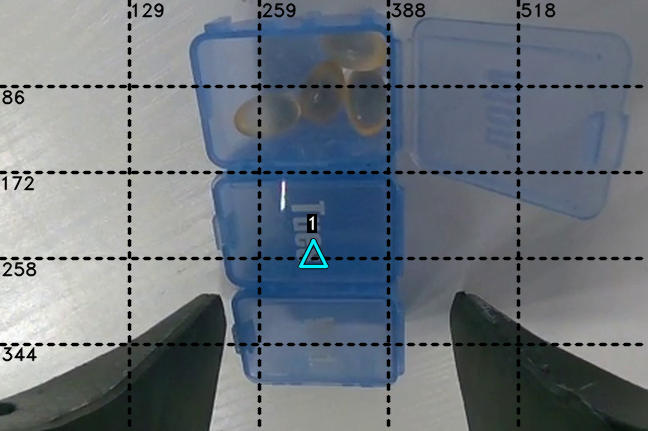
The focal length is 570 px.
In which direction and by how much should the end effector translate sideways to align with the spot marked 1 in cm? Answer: left 0.5 cm
